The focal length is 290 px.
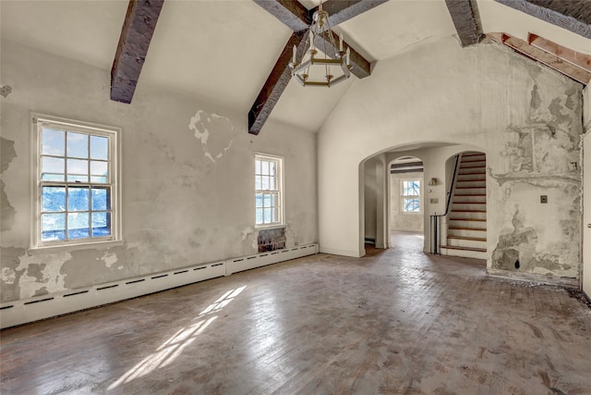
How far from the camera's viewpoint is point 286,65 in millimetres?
4953

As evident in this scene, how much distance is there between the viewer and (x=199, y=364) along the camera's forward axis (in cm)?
248

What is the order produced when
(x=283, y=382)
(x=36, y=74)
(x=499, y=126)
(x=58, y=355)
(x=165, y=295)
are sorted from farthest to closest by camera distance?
1. (x=499, y=126)
2. (x=165, y=295)
3. (x=36, y=74)
4. (x=58, y=355)
5. (x=283, y=382)

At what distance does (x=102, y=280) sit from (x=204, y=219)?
5.58ft

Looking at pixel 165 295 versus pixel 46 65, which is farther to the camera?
pixel 165 295

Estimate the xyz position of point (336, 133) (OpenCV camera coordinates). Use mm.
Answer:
(1012, -1570, 7176)

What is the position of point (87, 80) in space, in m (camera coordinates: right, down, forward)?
(-2.73, -1.53, 3.82)

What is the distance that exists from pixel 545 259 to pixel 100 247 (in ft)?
22.2

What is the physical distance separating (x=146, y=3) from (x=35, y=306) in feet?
12.2

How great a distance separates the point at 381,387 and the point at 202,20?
4.70m

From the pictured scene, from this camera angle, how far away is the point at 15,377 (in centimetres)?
232

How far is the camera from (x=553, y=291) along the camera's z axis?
4.34 m

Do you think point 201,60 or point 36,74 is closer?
point 36,74

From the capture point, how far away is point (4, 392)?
2.13m

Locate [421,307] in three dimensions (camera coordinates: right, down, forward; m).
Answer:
(1.61, 1.41, 3.73)

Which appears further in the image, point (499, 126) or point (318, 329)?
point (499, 126)

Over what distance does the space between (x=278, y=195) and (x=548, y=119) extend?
16.6ft

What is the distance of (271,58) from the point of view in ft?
16.8

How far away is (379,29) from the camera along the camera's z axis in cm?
514

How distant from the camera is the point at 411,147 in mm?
7488

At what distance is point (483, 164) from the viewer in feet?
28.8

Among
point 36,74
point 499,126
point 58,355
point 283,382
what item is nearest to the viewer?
point 283,382

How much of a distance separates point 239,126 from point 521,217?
17.3 ft
